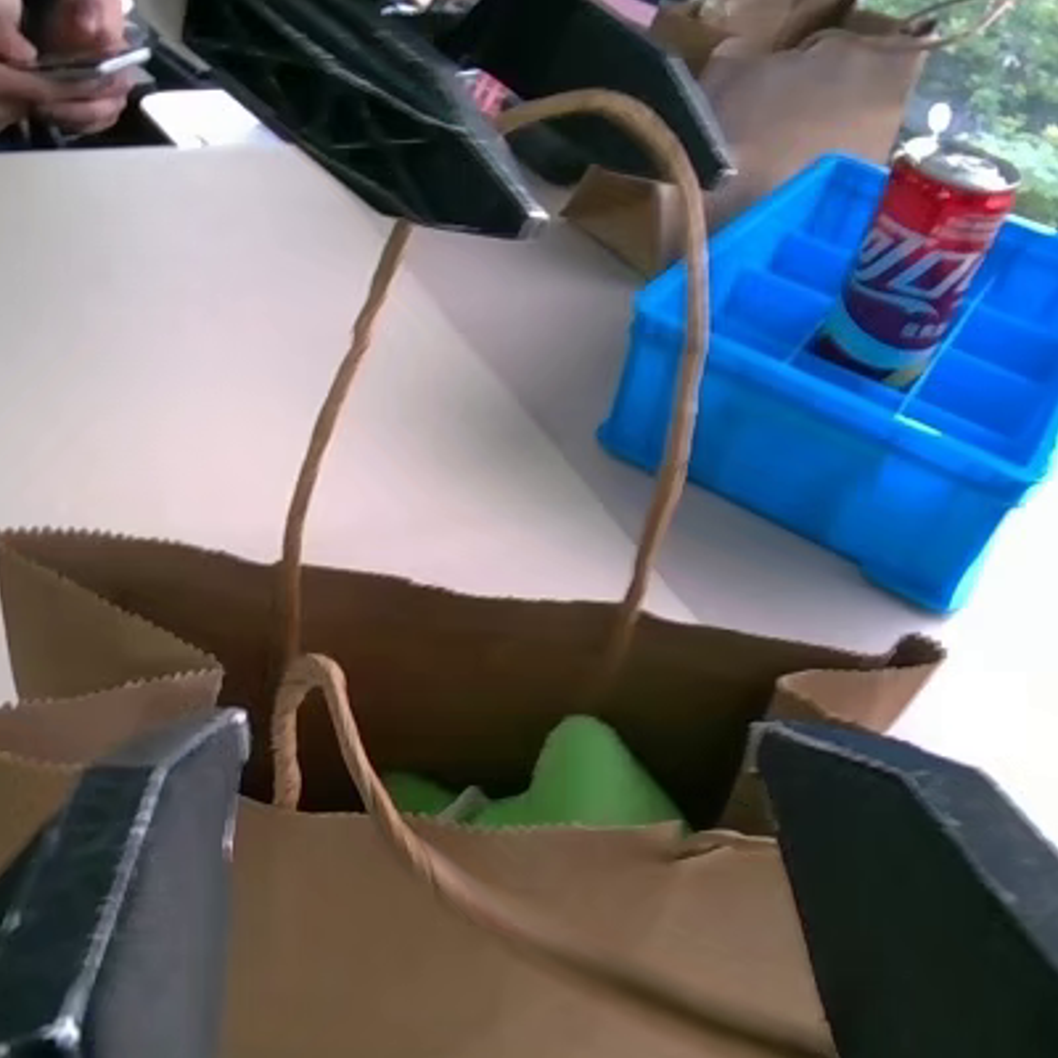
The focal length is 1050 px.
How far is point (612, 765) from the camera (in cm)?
24.0
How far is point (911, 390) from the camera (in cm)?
57.5
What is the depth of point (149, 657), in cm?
19.9
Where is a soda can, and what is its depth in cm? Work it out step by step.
Pixel: (948, 199)
Endpoints: (865, 237), (969, 283)
Size in the image = sqrt((969 - 865)**2 + (283 - 237)**2) = 114 px
True size ~ 5.9 cm
Distance = focal length * true size / size in the image = 1050 * 5.9 / 114 = 54.3 cm
